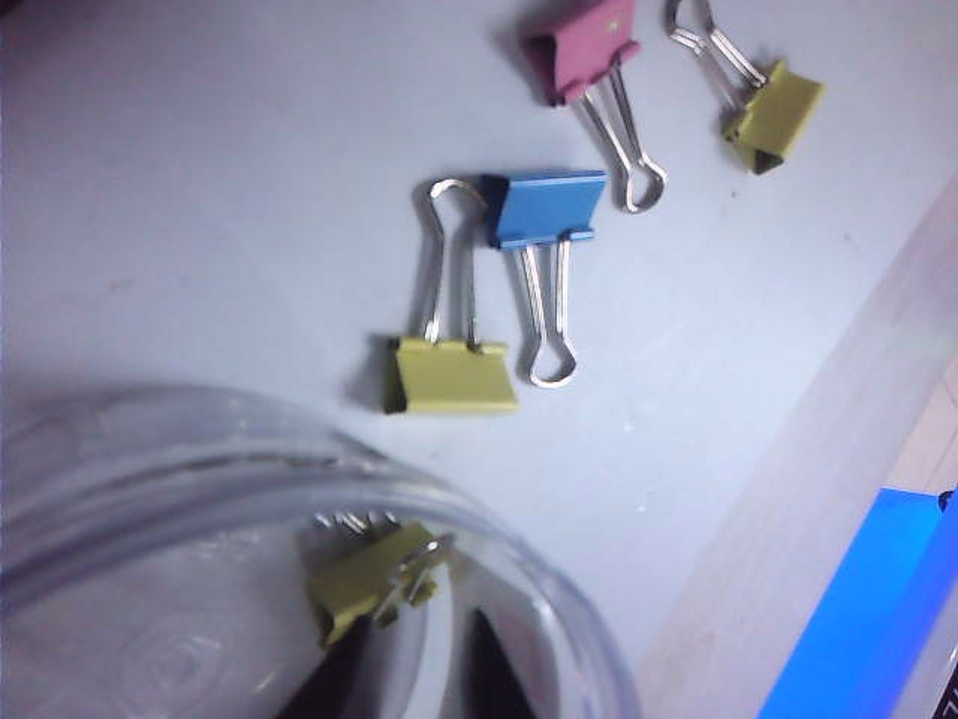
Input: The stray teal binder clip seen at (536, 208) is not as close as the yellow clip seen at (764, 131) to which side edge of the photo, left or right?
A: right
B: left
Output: A
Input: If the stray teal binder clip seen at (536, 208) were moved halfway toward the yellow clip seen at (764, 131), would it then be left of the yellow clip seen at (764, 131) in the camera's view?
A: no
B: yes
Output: B
